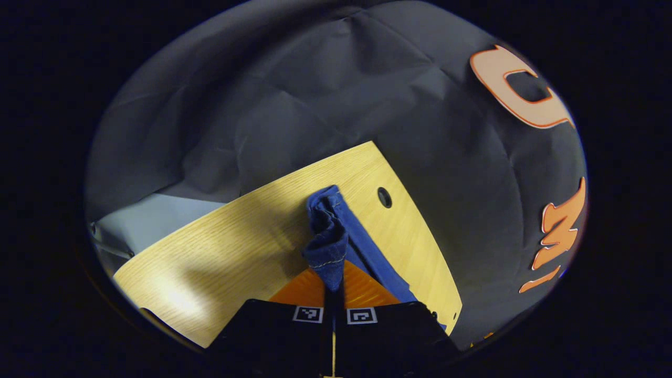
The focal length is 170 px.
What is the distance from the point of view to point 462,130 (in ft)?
0.938

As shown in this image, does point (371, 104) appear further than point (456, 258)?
No

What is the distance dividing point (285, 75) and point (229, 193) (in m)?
0.582

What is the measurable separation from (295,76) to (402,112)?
0.947 ft

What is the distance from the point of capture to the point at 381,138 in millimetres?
419

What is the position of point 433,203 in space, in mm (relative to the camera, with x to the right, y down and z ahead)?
(295, 39, 447)

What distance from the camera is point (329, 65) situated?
294 millimetres

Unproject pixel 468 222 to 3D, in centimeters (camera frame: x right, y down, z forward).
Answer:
(41.3, 10.9, 39.6)

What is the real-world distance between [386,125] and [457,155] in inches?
7.97

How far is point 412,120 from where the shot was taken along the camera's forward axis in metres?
0.343

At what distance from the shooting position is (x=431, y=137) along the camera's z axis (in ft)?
1.132

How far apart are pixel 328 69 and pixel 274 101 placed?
0.172 m

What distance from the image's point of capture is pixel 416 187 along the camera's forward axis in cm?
45.3

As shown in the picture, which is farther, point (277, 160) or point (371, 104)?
point (277, 160)

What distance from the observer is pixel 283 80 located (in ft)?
1.077

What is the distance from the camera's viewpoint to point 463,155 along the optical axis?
1.046ft

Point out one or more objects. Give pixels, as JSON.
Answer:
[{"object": "jeans", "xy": [328, 236]}]
